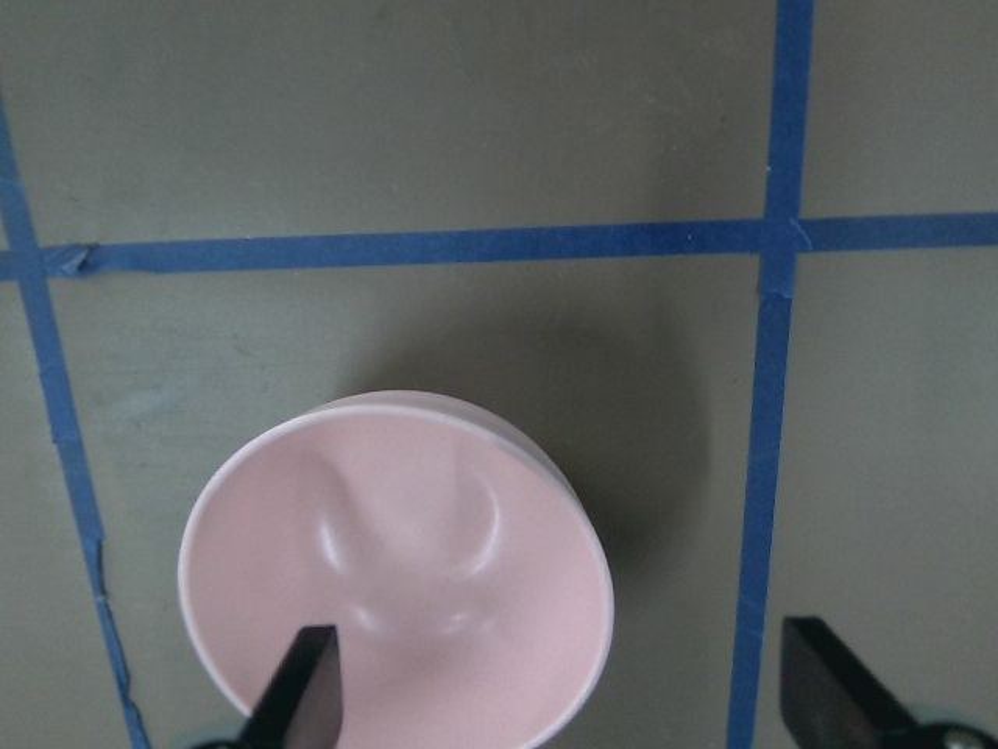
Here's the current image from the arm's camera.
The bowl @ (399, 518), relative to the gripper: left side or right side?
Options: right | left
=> left
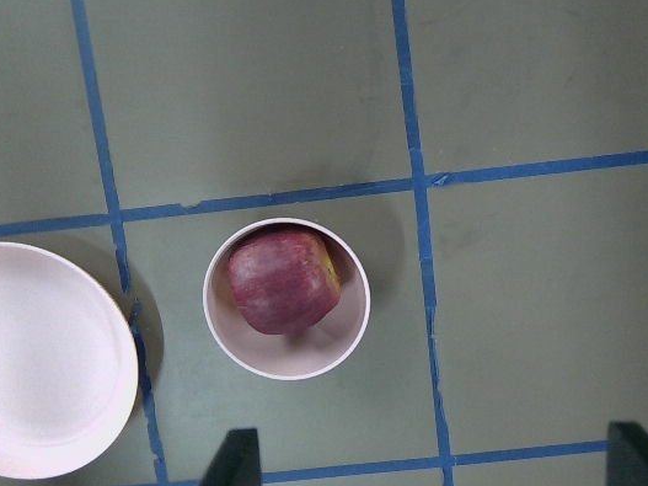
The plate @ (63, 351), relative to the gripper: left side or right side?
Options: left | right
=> left
